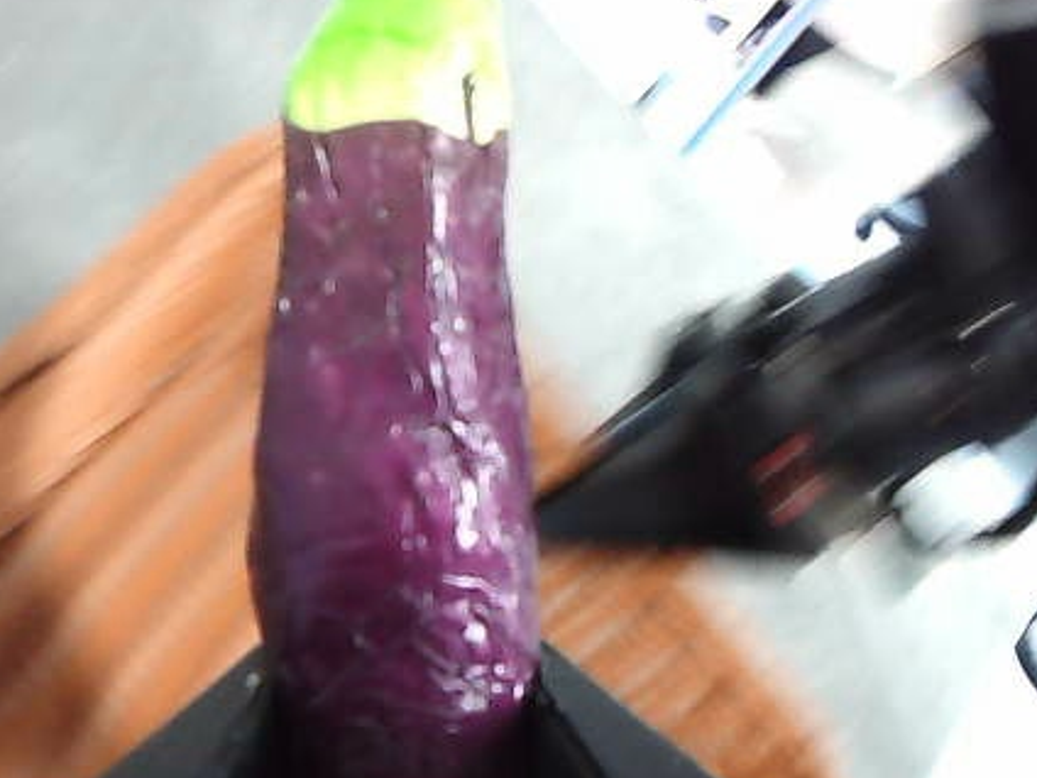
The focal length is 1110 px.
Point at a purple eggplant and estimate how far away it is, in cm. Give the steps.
Location: (394, 529)
Endpoints: (255, 470), (525, 449)
Apparent size = √((525 - 255)² + (470 - 449)²) = 271 px
Physical size ≈ 2.8 cm
Depth = focal length × physical size / apparent size = 1110 × 2.8 / 271 = 11.5 cm
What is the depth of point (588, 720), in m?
0.107
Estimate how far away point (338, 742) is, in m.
0.111
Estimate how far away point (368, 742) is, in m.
0.110
